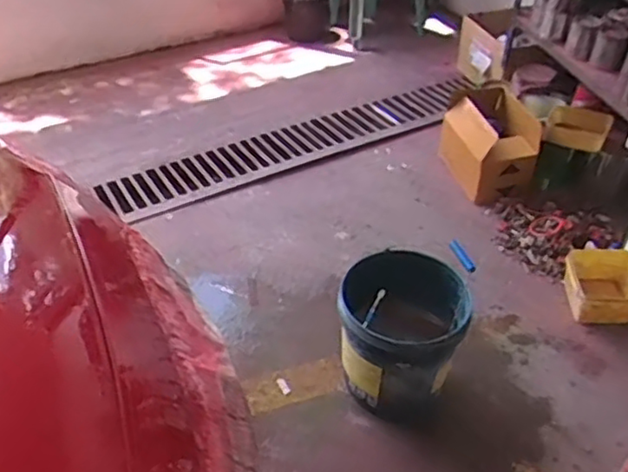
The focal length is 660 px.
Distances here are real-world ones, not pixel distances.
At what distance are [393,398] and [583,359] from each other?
0.590 m

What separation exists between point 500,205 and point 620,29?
74.2 cm

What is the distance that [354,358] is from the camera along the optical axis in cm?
156.0

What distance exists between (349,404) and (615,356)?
0.800 metres

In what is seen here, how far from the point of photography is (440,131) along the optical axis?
2.553m

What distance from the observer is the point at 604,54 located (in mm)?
2439

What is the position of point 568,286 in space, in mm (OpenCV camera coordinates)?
(774, 154, 2013)

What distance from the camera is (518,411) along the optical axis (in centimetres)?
174.3

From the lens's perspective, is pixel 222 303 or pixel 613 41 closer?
pixel 222 303

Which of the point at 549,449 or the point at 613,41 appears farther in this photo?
the point at 613,41

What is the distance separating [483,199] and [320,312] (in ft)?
2.389

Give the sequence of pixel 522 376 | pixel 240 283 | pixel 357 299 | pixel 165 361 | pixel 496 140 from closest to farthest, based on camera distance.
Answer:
pixel 165 361 < pixel 357 299 < pixel 522 376 < pixel 240 283 < pixel 496 140

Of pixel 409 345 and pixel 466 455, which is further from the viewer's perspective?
pixel 466 455

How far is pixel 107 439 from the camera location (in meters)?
0.702

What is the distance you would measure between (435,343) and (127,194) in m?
1.383

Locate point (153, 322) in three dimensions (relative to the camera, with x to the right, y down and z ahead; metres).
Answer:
(-0.229, 0.123, 0.946)

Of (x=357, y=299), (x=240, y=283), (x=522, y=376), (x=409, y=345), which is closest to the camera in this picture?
(x=409, y=345)

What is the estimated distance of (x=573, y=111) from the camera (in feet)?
7.897

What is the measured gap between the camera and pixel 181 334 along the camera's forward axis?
98.3cm

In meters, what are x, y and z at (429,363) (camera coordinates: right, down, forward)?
(0.265, 0.293, 1.516)

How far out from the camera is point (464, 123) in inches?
97.31

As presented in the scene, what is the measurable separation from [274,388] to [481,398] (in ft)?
1.797

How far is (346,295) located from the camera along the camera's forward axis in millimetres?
1620
